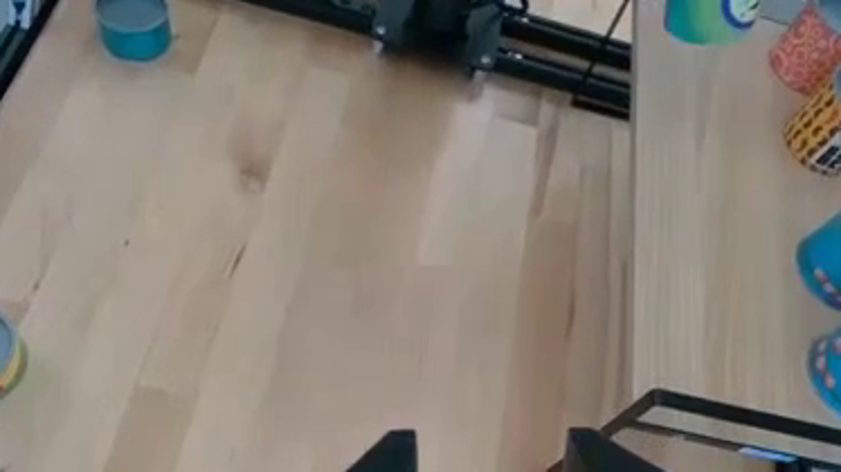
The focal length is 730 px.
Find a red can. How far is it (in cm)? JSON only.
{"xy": [835, 32], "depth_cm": 55.1}
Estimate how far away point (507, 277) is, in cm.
64.3
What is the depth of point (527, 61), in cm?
74.0
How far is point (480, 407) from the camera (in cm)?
58.4
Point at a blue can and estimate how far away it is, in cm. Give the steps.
Position in the image: (131, 7)
Edges: (97, 21), (167, 21)
Size in the image = 167 - 97 = 70 px
Physical size ≈ 6.0 cm
Depth = focal length · physical size / size in the image = 730 · 6.0 / 70 = 62.6 cm
